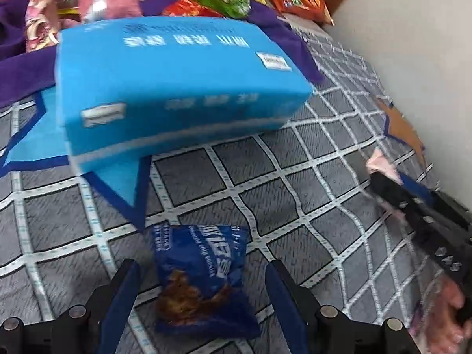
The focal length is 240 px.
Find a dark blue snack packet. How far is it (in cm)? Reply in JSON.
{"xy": [203, 299], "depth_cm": 10.8}
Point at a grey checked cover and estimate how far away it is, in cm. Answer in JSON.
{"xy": [24, 245], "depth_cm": 10.4}
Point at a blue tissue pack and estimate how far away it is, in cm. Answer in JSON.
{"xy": [142, 85], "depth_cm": 9.7}
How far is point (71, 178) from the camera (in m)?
0.129
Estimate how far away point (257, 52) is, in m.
0.131
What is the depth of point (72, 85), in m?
0.088
